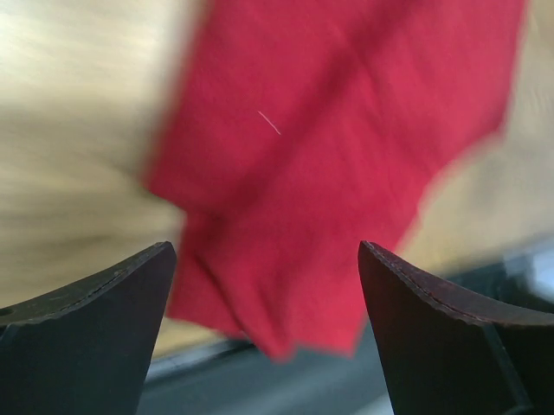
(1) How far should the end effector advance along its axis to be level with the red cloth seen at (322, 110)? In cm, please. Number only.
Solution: 9.5
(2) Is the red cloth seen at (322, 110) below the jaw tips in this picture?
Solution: nope
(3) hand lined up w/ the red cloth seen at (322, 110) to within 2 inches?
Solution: yep
